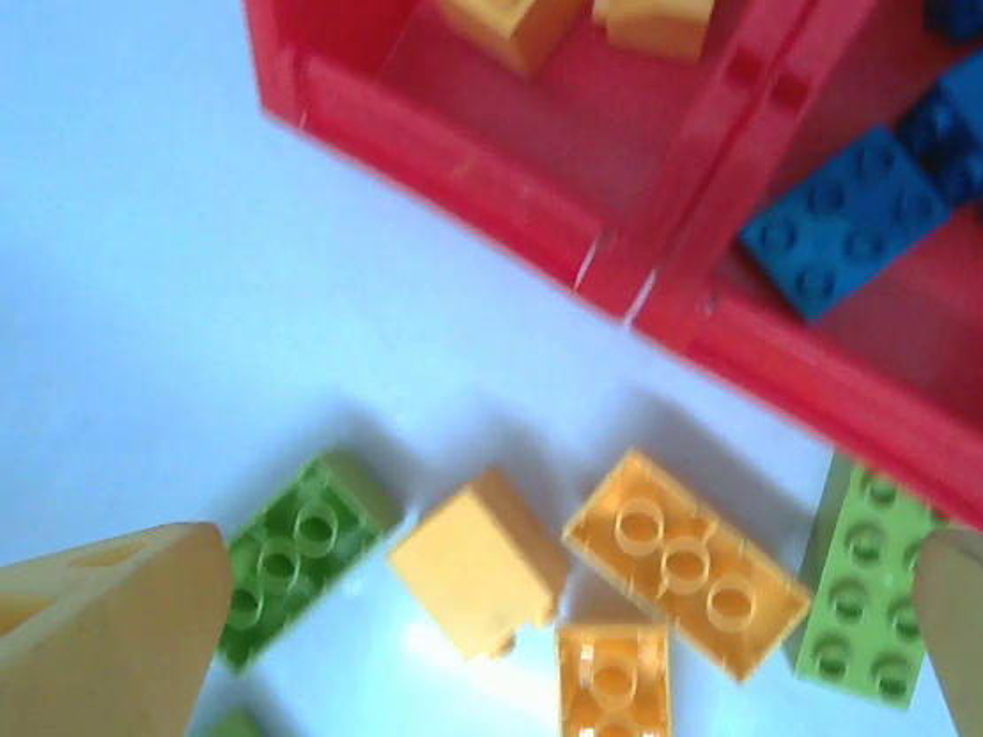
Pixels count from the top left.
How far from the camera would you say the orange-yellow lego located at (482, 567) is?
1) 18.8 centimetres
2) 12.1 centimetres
1) 18.8 centimetres
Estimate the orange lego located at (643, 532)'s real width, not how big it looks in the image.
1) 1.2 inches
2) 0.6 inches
1) 1.2 inches
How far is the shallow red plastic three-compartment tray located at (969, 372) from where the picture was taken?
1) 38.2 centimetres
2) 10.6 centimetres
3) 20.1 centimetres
3) 20.1 centimetres
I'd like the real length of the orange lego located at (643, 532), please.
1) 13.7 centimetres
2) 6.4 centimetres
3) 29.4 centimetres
2) 6.4 centimetres
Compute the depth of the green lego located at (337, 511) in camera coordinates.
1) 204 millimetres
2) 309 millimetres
1) 204 millimetres
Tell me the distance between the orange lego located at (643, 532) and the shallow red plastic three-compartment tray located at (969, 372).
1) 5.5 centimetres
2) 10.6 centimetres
2) 10.6 centimetres
